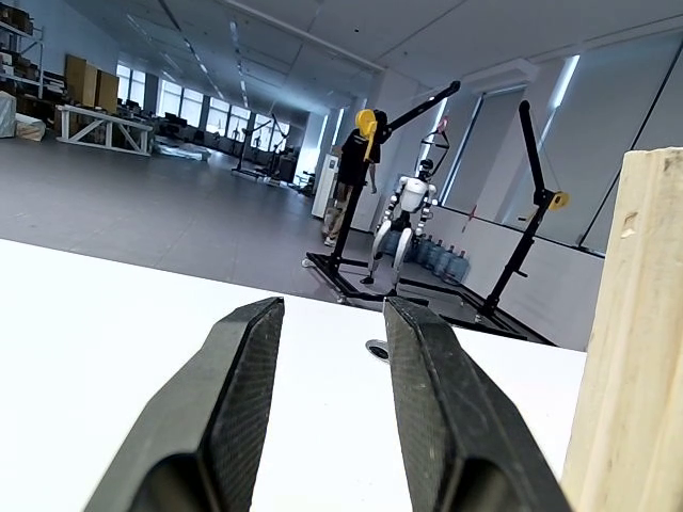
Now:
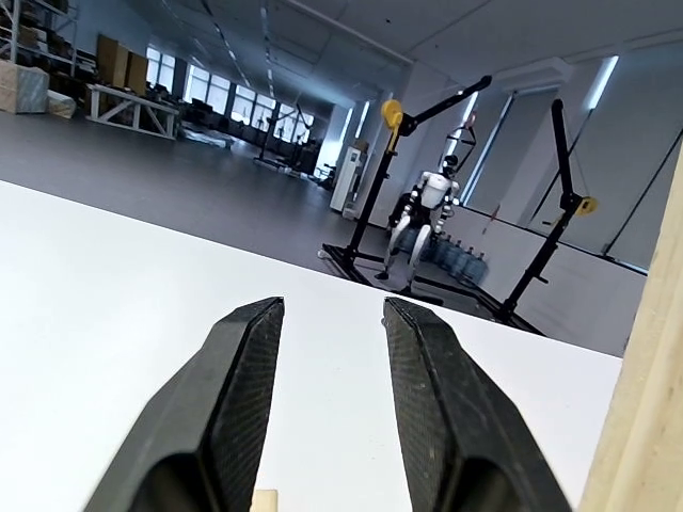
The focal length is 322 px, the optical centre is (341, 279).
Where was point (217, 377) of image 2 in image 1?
on the gripper
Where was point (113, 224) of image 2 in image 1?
[93, 264]
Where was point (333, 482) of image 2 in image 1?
out of view
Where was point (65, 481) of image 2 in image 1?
out of view
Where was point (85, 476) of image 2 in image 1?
out of view
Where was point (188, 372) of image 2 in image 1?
on the gripper
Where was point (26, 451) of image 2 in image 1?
out of view
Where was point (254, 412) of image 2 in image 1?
on the gripper
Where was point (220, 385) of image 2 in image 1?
on the gripper
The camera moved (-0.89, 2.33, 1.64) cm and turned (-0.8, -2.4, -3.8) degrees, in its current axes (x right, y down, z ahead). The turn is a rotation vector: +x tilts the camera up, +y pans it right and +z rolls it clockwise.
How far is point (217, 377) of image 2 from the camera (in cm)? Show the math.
Match in image 1: it moves with the camera, so can't triangulate
Depth: about 6.1 cm
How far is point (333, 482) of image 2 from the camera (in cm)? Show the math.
Match in image 1: out of view, so can't triangulate
Depth: about 19.2 cm
